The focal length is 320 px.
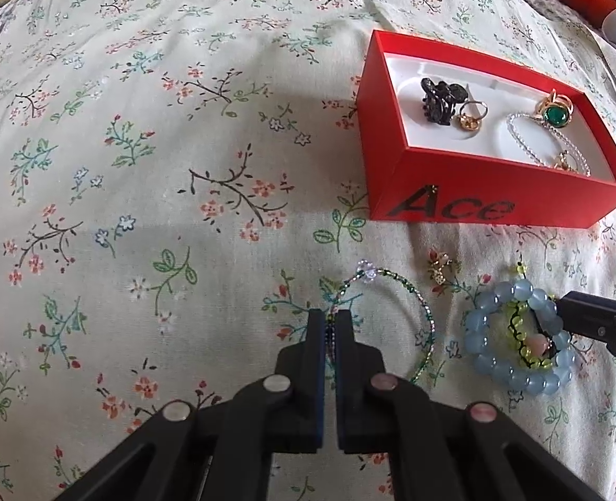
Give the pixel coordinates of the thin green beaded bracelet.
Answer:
[421, 313]

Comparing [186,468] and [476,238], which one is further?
[476,238]

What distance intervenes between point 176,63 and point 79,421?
234 mm

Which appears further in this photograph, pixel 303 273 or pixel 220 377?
pixel 303 273

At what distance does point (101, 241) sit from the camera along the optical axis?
0.138m

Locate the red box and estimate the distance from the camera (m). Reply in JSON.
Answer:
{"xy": [489, 203], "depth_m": 0.144}

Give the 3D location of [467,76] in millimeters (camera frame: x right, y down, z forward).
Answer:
(97, -107, 161)

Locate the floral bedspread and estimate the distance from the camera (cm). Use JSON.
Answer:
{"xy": [143, 130], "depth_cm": 17.0}

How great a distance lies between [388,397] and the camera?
0.072 meters

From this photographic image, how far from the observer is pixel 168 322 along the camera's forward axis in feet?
0.437

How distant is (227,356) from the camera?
13.2 centimetres

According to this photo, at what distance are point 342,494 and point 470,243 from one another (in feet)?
0.461

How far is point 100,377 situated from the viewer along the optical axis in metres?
0.116

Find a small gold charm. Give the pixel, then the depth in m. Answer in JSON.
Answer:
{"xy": [440, 268], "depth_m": 0.156}

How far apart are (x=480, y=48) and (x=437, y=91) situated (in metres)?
0.218

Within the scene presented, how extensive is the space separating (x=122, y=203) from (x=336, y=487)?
0.548 ft

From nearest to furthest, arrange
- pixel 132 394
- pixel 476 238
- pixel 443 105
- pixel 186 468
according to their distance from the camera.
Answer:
pixel 186 468 → pixel 132 394 → pixel 443 105 → pixel 476 238

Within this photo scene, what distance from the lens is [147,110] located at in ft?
0.577

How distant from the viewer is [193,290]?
0.140m

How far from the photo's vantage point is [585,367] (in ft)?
0.436

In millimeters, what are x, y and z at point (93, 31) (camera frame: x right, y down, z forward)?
(-233, -227, 225)
